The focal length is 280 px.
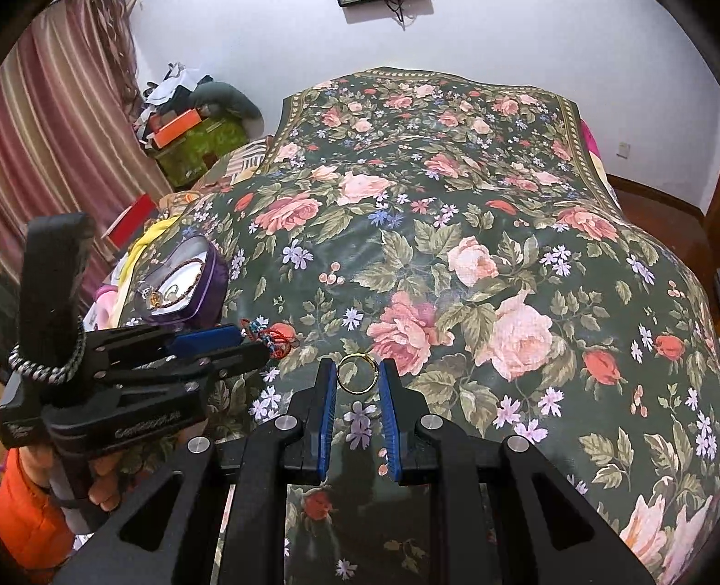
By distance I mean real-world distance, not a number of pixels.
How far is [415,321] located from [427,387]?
4.7 centimetres

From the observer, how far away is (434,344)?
0.153 metres

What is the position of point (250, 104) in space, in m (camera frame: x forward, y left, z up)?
(1.292, 0.625, 1.094)

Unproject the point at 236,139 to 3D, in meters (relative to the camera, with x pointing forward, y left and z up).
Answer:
(1.429, 0.747, 0.941)

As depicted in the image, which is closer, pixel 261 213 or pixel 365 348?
pixel 365 348

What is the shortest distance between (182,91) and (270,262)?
157.1 centimetres

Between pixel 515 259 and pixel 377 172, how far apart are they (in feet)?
0.552

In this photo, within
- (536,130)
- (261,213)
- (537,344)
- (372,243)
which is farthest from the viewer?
(536,130)

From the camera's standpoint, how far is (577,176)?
0.394m

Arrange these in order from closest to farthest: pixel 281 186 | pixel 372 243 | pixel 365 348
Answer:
pixel 365 348 < pixel 372 243 < pixel 281 186

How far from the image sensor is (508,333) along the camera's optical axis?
127mm

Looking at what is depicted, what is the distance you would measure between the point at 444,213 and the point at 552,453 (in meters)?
0.166

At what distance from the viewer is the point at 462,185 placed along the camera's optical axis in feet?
0.929

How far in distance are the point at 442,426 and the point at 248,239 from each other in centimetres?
22.7

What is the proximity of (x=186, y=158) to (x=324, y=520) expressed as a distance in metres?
1.717

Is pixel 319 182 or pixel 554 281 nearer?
pixel 554 281

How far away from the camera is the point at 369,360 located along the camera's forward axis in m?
0.167

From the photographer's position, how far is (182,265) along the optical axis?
0.238 meters

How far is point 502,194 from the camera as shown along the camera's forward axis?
0.734 ft

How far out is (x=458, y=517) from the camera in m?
0.043

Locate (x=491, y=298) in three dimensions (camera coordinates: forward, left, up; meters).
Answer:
(0.153, -0.077, -0.003)

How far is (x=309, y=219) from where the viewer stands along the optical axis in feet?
0.756

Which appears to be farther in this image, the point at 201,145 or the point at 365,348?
the point at 201,145
